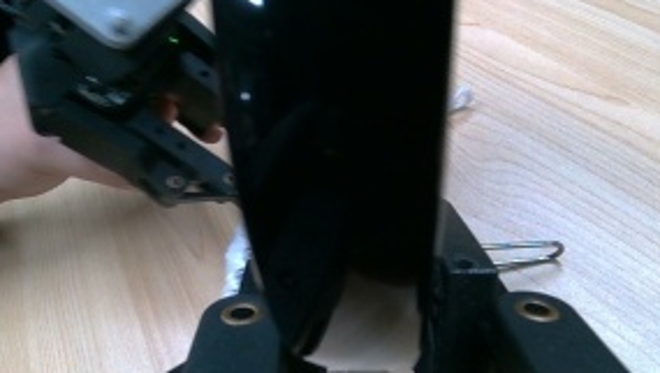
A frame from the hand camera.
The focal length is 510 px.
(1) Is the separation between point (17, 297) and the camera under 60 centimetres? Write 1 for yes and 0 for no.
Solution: 1
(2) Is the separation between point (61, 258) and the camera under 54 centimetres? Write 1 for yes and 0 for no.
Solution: 1
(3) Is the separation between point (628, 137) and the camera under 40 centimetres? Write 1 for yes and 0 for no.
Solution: 1
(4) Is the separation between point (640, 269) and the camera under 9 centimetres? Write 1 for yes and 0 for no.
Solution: 0
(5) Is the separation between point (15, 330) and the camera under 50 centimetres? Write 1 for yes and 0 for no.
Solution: 1
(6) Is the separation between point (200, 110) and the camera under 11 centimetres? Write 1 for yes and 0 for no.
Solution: 0
